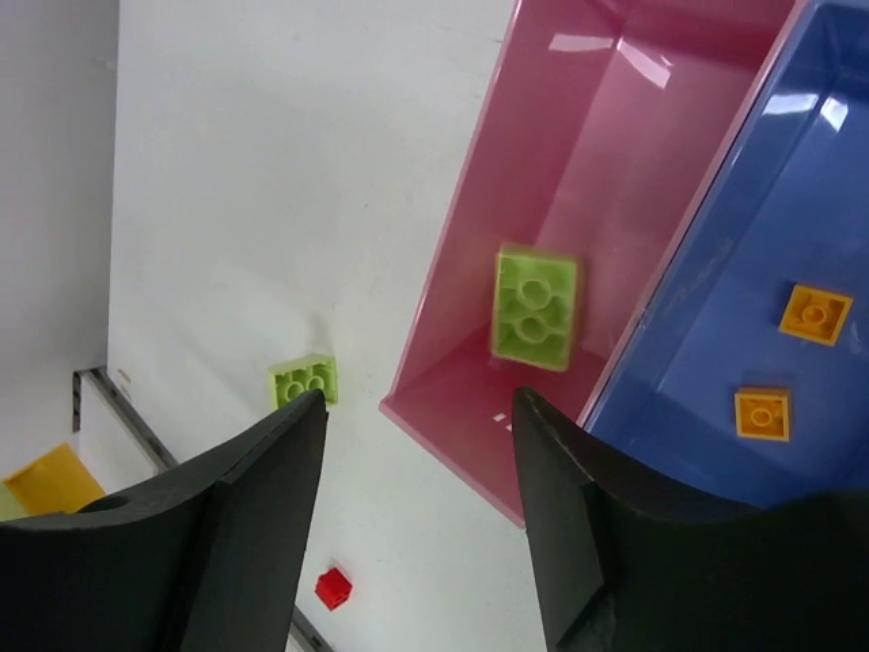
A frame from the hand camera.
1. In a per-half count of items, which half's total, right or left, does the pink bin at 617,105 not add to?
left
2. Sorting detections by x ascending, would the pink bin at 617,105 come before or after an object sitting exactly at the image centre?
after
